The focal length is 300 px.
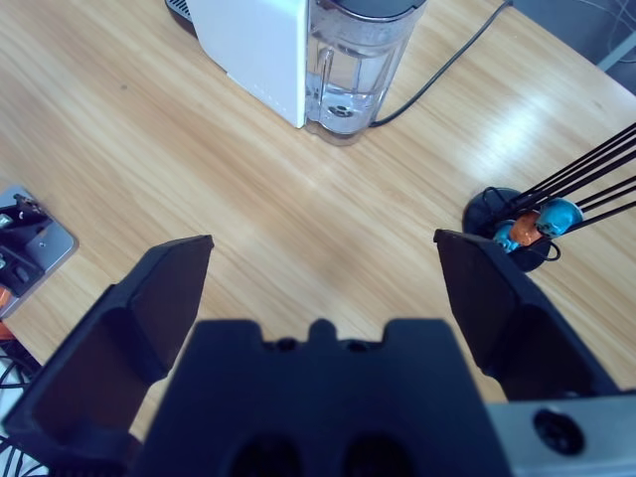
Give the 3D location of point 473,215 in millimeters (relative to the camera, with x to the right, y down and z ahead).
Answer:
(183, -45, 364)

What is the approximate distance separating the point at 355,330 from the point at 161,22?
0.488 m

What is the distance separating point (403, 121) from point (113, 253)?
388mm

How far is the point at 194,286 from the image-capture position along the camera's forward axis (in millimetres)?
106

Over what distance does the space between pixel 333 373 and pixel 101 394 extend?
5.6 cm

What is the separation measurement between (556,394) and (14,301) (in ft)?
1.417

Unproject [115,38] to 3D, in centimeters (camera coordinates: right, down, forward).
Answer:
(-28.4, -28.9, 38.9)

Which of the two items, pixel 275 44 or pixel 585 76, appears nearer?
pixel 275 44

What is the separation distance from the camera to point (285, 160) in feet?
1.206

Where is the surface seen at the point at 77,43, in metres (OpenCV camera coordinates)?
(-0.335, -0.281, 0.382)

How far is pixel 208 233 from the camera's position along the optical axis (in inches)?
13.22

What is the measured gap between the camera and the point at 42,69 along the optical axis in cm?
36.8

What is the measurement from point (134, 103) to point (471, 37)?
49.0 cm

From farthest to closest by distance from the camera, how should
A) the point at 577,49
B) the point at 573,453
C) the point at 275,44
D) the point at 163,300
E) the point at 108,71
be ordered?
1. the point at 577,49
2. the point at 108,71
3. the point at 275,44
4. the point at 163,300
5. the point at 573,453

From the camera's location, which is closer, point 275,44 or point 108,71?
point 275,44

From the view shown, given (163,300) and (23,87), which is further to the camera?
(23,87)

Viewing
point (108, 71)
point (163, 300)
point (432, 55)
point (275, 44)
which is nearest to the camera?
point (163, 300)

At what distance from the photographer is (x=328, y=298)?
0.330 m

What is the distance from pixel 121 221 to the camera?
12.98 inches

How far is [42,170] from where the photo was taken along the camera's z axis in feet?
1.100

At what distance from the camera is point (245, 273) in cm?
32.8

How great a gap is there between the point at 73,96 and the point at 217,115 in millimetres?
182

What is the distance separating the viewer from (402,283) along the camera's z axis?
34.3cm
